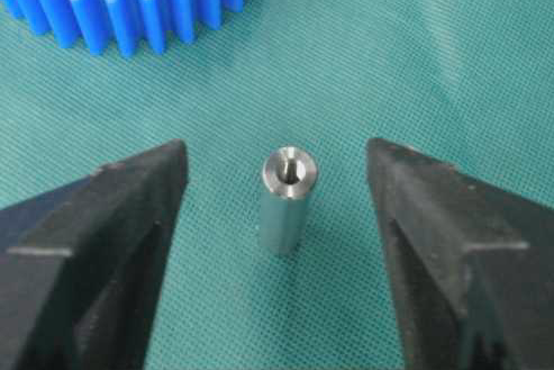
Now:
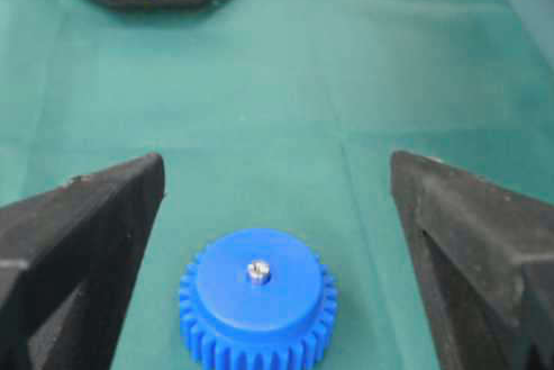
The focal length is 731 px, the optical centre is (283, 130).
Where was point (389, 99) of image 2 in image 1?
out of view
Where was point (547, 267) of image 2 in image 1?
on the gripper
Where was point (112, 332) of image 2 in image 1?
on the gripper
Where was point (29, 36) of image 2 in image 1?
out of view
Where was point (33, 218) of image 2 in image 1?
on the gripper
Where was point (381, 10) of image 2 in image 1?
out of view
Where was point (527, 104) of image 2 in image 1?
out of view
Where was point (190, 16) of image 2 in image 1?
out of view
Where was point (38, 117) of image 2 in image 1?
out of view
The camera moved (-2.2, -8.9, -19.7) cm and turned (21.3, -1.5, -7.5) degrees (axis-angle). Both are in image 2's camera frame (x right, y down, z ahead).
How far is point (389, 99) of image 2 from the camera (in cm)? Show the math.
Same point in image 1: out of view, so can't triangulate
Depth ≈ 58.0 cm
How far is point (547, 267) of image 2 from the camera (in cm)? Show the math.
Same point in image 1: it moves with the camera, so can't triangulate
Depth ≈ 8.9 cm
